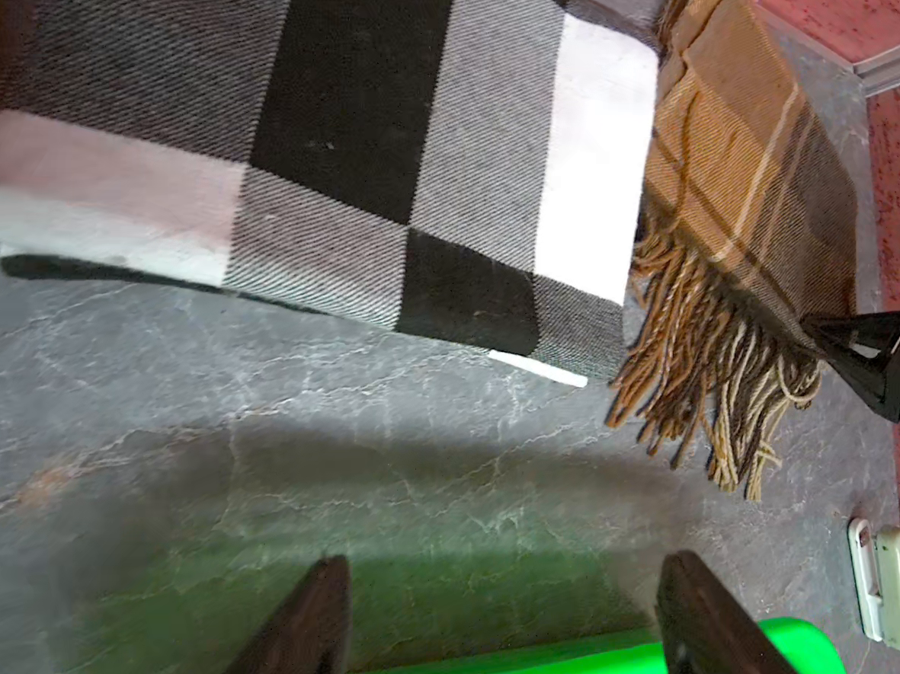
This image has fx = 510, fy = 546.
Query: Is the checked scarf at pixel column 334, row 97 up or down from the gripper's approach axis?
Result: up
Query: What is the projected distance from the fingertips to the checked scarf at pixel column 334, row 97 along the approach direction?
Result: 0.192 meters
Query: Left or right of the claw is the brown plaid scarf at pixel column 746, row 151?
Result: right
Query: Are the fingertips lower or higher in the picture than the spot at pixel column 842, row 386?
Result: lower
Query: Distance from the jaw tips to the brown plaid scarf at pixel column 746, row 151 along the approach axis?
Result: 0.353 meters
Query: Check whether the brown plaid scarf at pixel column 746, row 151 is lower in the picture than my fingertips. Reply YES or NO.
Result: NO
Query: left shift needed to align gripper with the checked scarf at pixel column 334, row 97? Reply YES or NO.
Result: YES
